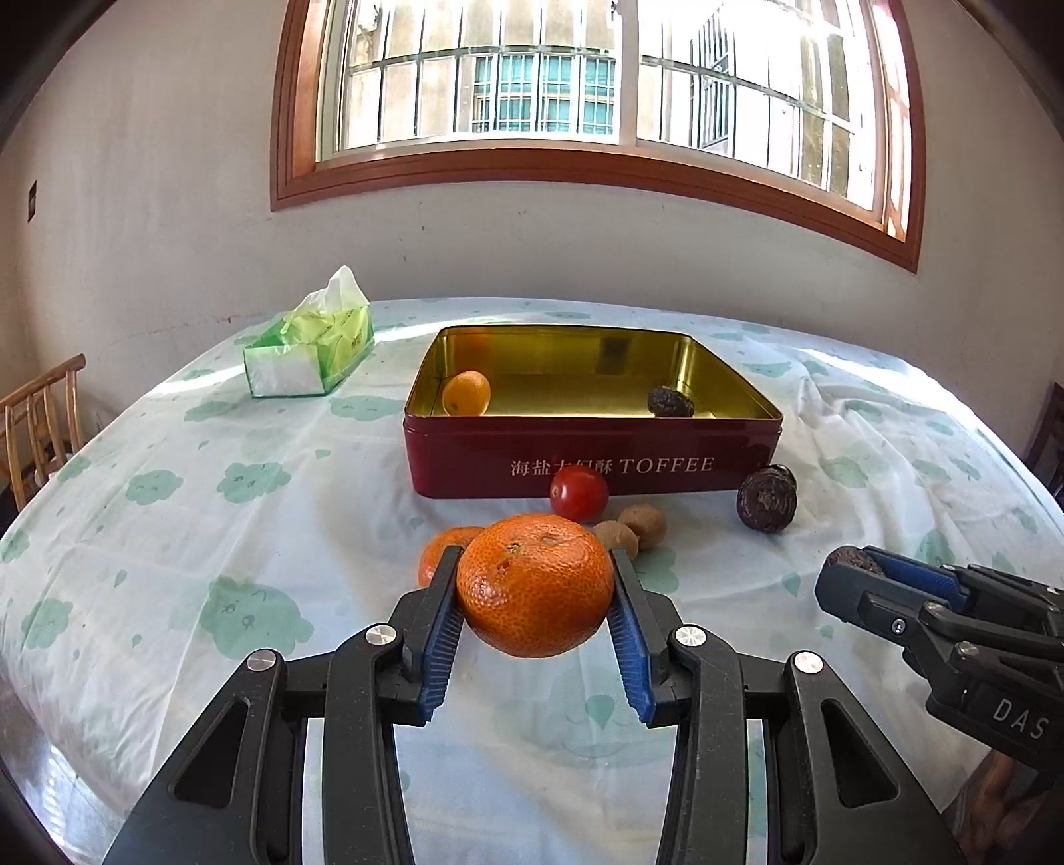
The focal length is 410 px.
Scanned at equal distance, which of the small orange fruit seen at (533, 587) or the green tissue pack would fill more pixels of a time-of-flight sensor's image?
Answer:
the green tissue pack
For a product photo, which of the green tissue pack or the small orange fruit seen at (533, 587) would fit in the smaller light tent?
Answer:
the small orange fruit
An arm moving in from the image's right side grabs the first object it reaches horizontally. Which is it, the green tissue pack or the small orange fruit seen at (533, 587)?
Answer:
the small orange fruit
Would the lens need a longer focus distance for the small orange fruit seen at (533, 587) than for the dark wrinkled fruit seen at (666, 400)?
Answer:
no
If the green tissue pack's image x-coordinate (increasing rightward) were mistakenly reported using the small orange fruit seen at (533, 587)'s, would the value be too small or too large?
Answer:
too large
